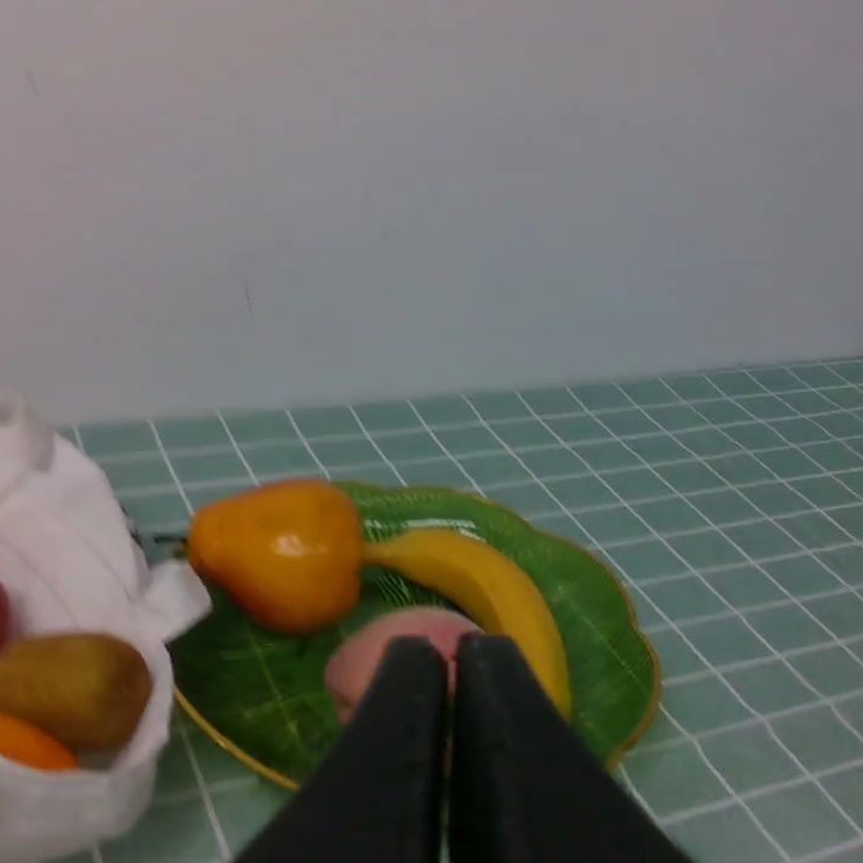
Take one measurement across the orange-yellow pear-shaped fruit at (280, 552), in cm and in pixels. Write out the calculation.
Real span: about 7.3 cm
Edges: (258, 489), (307, 631)
Apparent span = sqrt((307 - 258)^2 + (631 - 489)^2) = 150 px
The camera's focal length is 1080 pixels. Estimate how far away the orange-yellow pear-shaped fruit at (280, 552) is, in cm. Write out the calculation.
Depth = focal length * real span / apparent span = 1080 * 7.3 / 150 = 52.6 cm
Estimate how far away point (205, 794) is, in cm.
46.1
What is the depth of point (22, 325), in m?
0.653
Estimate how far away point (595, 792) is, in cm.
8.3
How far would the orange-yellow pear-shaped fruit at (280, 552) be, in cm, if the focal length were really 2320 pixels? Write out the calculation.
Depth = focal length * real span / apparent span = 2320 * 7.3 / 150 = 112.9 cm
